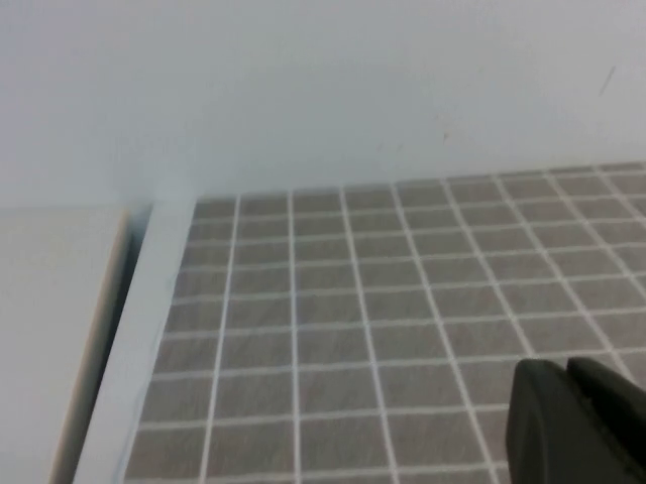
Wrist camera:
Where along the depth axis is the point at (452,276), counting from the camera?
47.9 centimetres
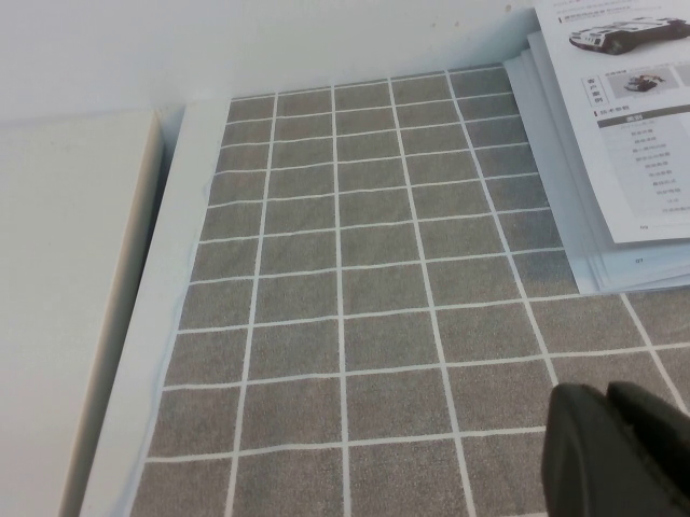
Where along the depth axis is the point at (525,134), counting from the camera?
49.7 centimetres
